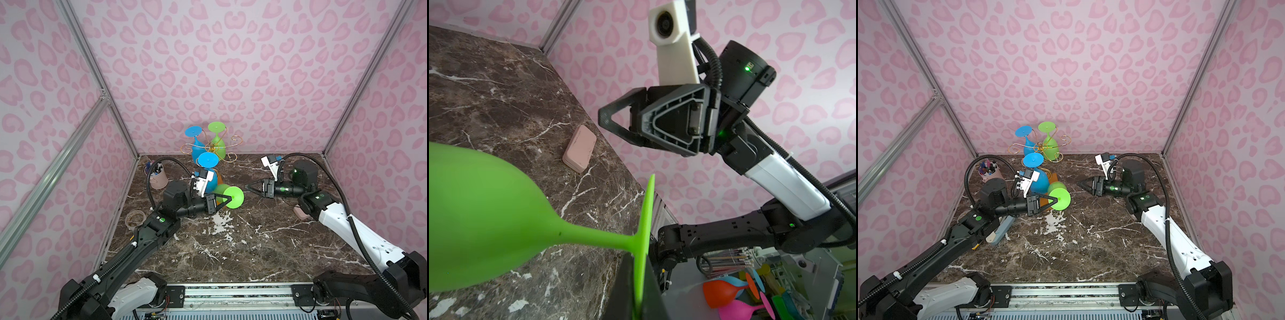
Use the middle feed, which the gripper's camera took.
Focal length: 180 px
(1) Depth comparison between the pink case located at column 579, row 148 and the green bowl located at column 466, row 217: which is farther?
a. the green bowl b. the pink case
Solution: b.
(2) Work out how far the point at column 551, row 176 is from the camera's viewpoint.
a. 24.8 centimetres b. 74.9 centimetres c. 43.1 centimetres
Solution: c.
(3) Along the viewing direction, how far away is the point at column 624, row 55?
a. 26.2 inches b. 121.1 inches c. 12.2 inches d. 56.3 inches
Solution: a.
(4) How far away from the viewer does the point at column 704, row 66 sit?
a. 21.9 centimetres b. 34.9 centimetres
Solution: a.
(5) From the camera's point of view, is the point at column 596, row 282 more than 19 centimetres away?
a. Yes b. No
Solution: a.
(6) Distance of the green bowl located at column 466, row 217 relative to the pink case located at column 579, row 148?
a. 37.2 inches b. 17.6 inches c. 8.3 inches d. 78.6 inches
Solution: b.
